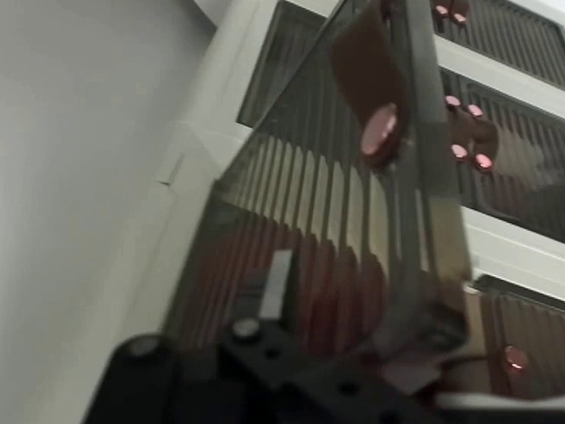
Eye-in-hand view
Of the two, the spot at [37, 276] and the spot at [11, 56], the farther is the spot at [11, 56].
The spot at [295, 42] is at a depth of 0.514 meters.
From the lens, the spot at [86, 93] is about 0.861 meters away.
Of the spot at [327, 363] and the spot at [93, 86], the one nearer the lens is the spot at [327, 363].
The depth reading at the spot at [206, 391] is 0.112 meters.
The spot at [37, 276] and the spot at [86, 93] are 0.315 meters apart.
